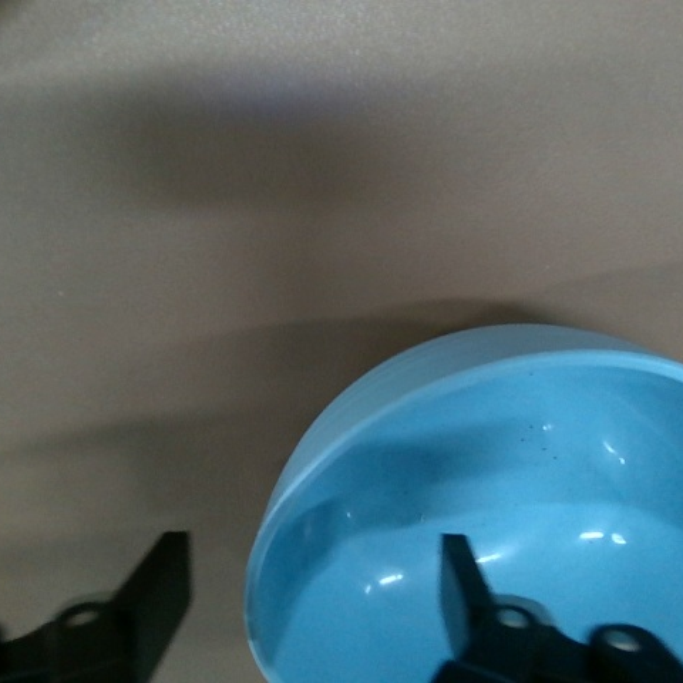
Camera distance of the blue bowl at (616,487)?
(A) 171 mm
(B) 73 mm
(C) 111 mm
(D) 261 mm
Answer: A
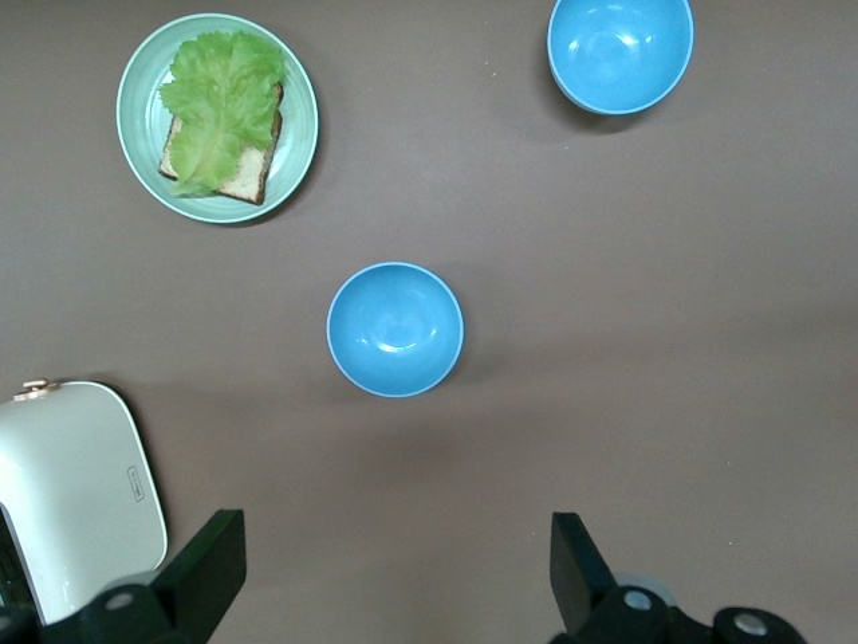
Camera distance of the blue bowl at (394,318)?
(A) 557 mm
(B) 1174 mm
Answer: A
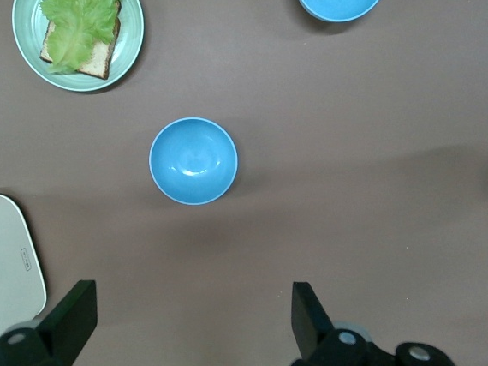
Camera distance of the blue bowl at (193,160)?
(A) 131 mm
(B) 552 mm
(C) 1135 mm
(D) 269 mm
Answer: B
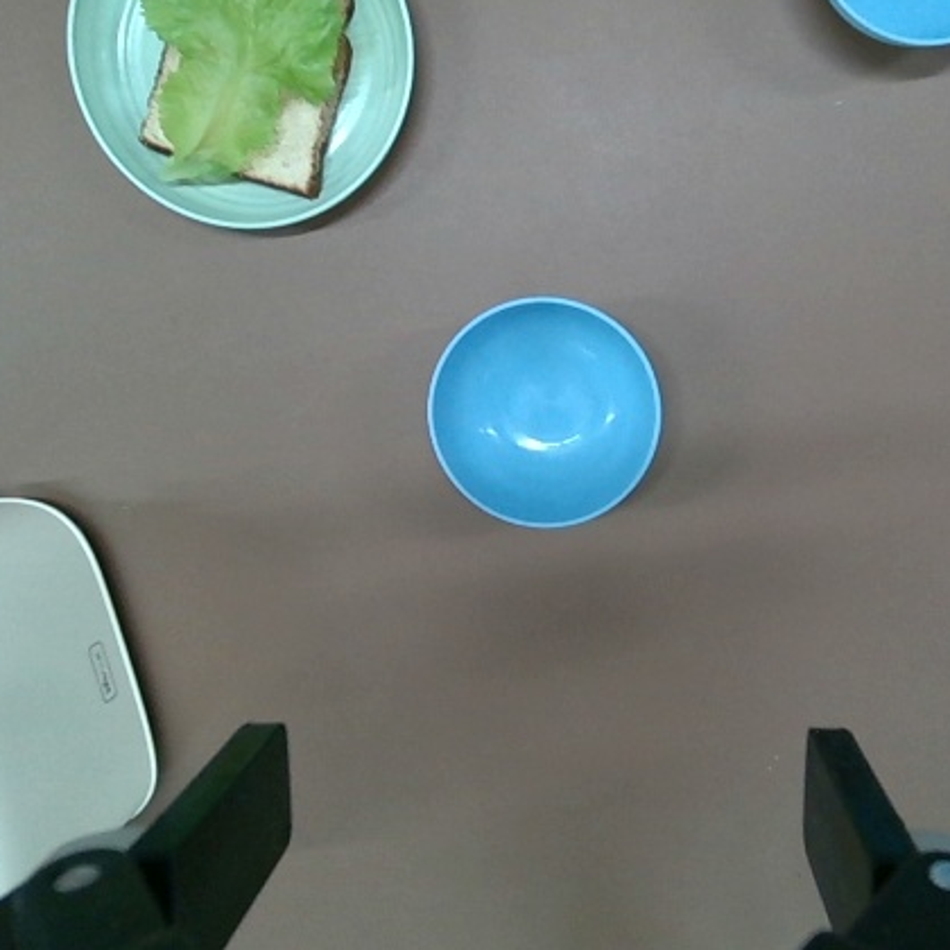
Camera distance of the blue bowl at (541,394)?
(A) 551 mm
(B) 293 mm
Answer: A
